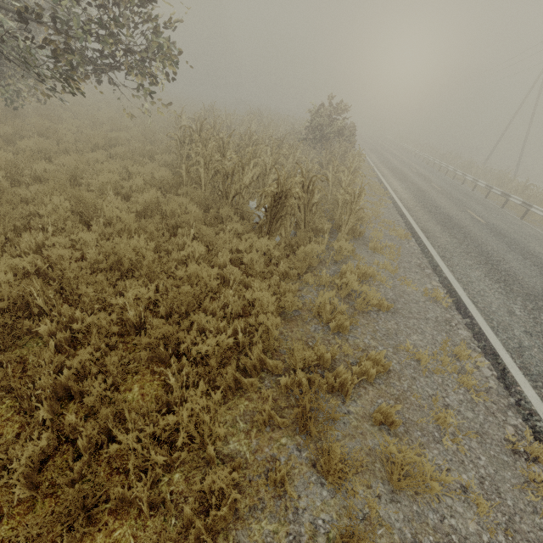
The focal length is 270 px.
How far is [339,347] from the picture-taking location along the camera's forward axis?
13.4 feet

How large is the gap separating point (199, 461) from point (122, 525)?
731mm

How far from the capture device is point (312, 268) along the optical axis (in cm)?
614

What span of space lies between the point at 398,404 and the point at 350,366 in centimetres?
72

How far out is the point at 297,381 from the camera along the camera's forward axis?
3404mm

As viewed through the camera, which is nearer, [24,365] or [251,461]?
[251,461]

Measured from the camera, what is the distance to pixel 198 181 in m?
8.16

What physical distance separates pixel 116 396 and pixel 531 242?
47.3 ft

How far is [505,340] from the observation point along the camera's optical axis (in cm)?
493

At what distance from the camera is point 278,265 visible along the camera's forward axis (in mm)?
5668

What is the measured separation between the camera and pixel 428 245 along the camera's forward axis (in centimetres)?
834

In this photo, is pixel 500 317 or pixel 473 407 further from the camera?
pixel 500 317

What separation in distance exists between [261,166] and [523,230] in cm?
1247

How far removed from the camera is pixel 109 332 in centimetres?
345

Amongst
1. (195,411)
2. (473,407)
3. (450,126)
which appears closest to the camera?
(195,411)

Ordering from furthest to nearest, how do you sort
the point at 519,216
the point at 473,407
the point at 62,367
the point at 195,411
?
1. the point at 519,216
2. the point at 473,407
3. the point at 62,367
4. the point at 195,411

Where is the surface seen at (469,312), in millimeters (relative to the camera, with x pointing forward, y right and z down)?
(5574, 4067, 845)

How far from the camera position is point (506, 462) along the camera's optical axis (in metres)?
3.18

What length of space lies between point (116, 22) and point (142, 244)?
5.58 metres

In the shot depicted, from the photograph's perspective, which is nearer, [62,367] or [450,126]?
[62,367]
